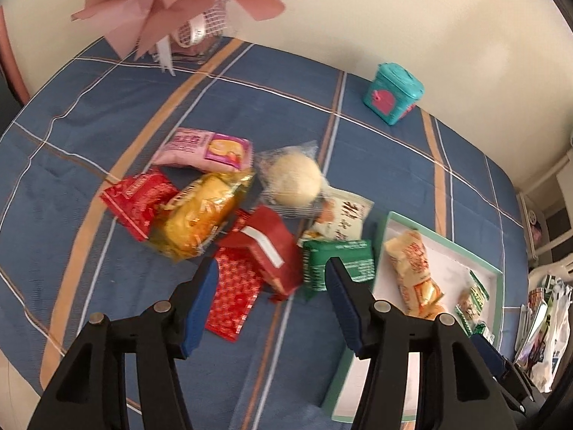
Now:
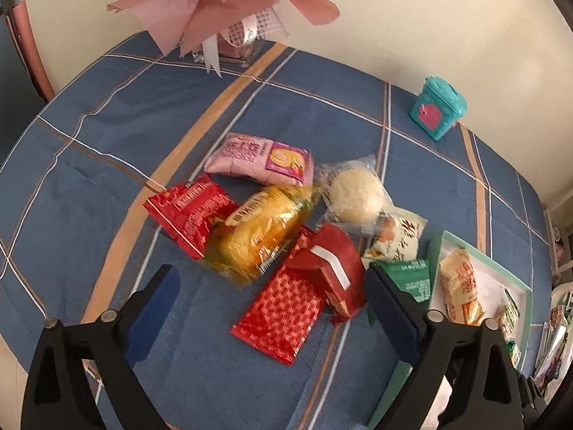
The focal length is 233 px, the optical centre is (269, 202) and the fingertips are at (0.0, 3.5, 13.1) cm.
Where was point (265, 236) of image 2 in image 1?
[200, 218]
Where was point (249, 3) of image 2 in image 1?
[195, 5]
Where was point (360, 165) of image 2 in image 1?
[295, 150]
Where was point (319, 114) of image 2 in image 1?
[266, 105]
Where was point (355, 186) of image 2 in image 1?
[287, 170]
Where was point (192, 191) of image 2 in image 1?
[138, 181]
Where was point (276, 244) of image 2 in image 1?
[212, 226]
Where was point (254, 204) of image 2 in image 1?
[189, 190]
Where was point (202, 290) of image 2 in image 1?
[152, 272]
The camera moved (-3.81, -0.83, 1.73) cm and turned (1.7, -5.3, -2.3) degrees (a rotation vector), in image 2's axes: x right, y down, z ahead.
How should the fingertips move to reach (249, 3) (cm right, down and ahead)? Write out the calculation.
Match in image 1: (195, 5)
Lens distortion: too large to triangulate
Estimated depth ≈ 17.8 cm
Right of the camera ≈ -2.1 cm
Down from the camera ≈ -21.0 cm
From the fingertips = (right, down, depth) - fingertips = (-2.1, -21.0, 17.8) - (0.0, 3.5, 13.1) = (-2.1, -24.5, 4.7) cm
Between the fingers? no
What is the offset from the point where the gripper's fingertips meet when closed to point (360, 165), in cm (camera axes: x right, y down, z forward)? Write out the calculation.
Match in image 1: (295, 150)
Lens distortion: too large to triangulate
Estimated depth ≈ 21.6 cm
Right of the camera ≈ 8.9 cm
Down from the camera ≈ -3.7 cm
From the fingertips = (right, down, depth) - fingertips = (8.9, -3.7, 21.6) - (0.0, 3.5, 13.1) = (8.9, -7.2, 8.5) cm
Between the fingers? no
